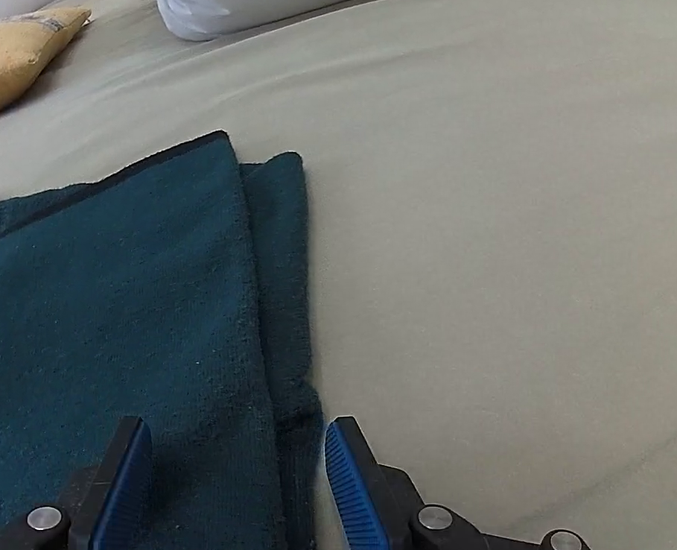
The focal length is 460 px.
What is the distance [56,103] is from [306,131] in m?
0.348

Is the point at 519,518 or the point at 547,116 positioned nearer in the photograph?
the point at 519,518

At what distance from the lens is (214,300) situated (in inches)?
7.57

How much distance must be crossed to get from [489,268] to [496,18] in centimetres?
29.4

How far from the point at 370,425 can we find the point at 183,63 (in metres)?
0.373

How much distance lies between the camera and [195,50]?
398 millimetres

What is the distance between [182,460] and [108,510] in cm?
7.7

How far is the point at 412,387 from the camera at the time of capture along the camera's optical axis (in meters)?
0.165

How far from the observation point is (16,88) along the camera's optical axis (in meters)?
0.485

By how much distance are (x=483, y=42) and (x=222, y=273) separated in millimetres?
287

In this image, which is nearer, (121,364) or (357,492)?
(357,492)

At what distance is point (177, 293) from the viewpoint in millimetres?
199

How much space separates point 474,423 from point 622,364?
70mm

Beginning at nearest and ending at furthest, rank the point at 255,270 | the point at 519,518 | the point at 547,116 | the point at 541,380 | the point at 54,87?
the point at 519,518, the point at 541,380, the point at 255,270, the point at 547,116, the point at 54,87

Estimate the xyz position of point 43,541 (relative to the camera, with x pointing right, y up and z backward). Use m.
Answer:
(-0.049, -0.046, -0.058)

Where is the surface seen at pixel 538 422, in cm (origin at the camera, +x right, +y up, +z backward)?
(7.4, -5.0, -14.9)

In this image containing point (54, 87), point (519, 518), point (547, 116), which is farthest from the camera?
point (54, 87)

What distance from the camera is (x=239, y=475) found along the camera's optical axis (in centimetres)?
14.1

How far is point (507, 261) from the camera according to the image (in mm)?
196

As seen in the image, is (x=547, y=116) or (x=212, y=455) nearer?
(x=212, y=455)

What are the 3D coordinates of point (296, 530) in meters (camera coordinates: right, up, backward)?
(-0.010, -0.082, -0.132)

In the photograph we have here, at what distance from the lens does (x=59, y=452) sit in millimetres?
150

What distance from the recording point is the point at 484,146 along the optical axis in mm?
246
